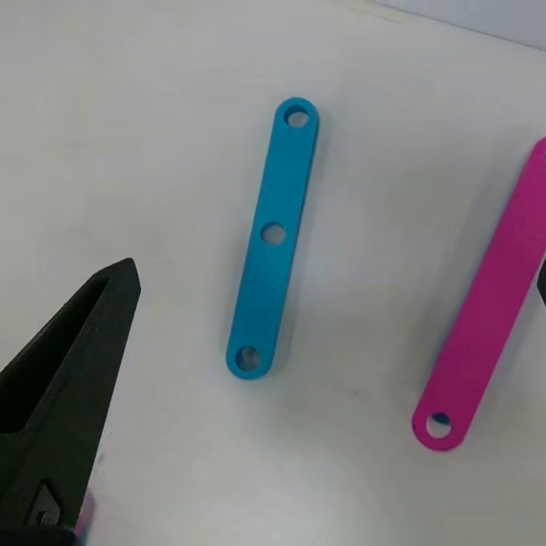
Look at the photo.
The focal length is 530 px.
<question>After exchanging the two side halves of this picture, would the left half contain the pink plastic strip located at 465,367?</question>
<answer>yes</answer>
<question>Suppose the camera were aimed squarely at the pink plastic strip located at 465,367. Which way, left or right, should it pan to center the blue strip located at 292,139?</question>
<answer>left</answer>
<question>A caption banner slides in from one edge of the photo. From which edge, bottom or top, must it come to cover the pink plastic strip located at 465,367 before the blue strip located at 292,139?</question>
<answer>bottom</answer>
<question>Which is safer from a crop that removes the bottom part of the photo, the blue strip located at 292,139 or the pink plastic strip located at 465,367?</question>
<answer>the blue strip</answer>
